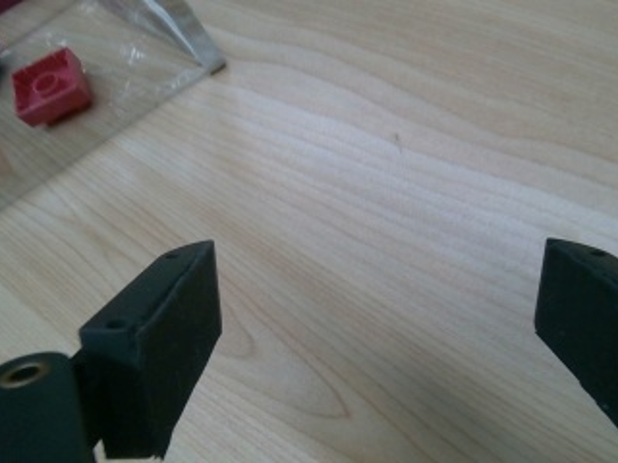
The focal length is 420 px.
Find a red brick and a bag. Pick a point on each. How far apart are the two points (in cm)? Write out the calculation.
Red brick: pixel (51, 87), depth: about 20.0 cm
Bag: pixel (124, 80), depth: about 21.4 cm
Gap in the image plane: about 3.0 cm
Depth gap = 21.4 - 20.0 = 1.4 cm
Distance = sqrt(gap in the image plane^2 + depth gap^2) = sqrt(3.0^2 + 1.4^2) = 3.3 cm
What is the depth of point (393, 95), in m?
0.184
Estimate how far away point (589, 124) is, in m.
0.164
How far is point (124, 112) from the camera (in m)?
0.205
